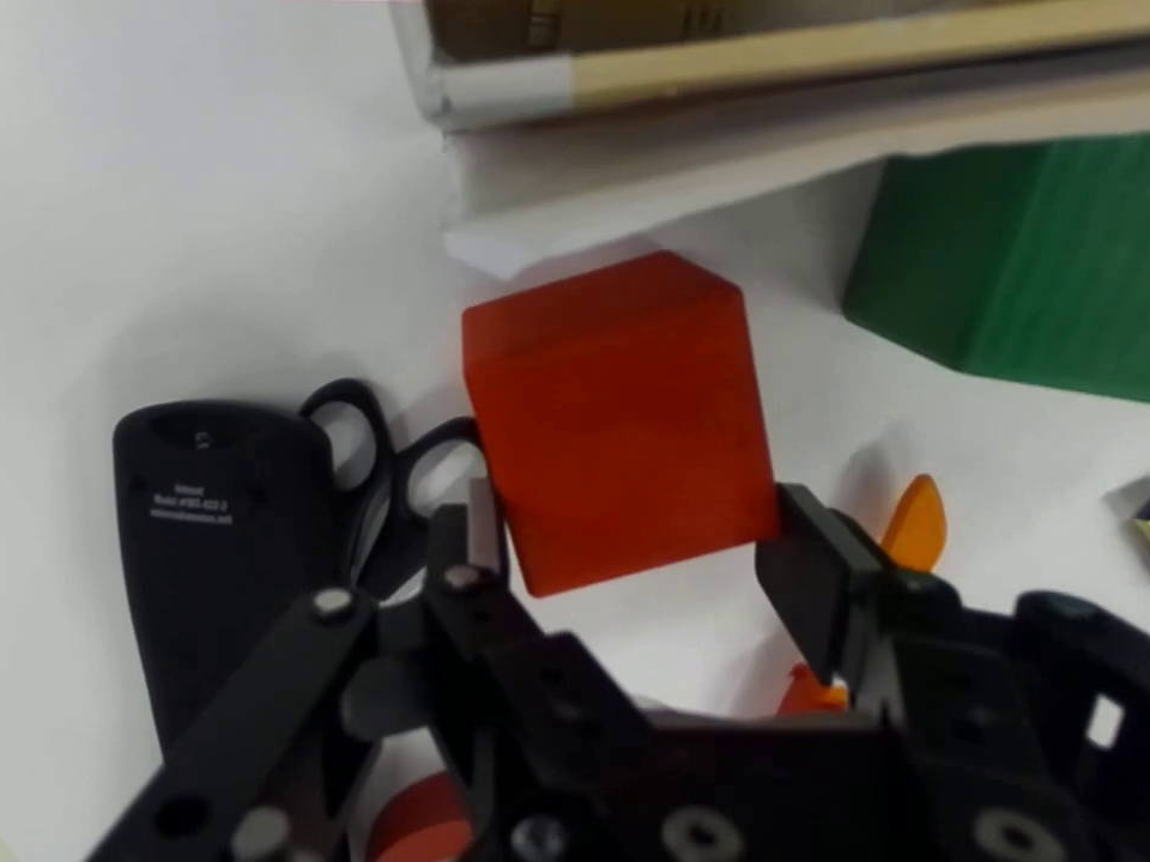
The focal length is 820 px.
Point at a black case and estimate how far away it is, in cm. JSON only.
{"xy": [222, 528], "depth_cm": 17.3}
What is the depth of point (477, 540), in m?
0.139
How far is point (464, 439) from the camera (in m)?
0.193
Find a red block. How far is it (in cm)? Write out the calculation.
Pixel: (630, 444)
Edge pixels: (483, 455), (757, 384)
Span in pixels = √((757 − 483)² + (455 − 384)²) = 283 px
Actual span ≈ 5.2 cm
Distance = focal length × actual span ÷ span in pixels = 820 × 5.2 ÷ 283 = 15.1 cm
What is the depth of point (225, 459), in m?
0.172
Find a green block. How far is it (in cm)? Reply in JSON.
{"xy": [1096, 265], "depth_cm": 13.6}
